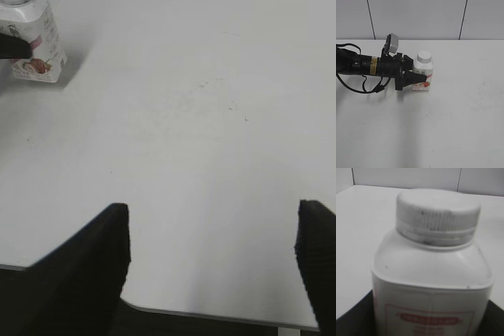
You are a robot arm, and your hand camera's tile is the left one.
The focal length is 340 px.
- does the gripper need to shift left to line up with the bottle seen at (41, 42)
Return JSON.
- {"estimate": true}
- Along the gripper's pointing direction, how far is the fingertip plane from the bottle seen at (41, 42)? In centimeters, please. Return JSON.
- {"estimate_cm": 34.6}
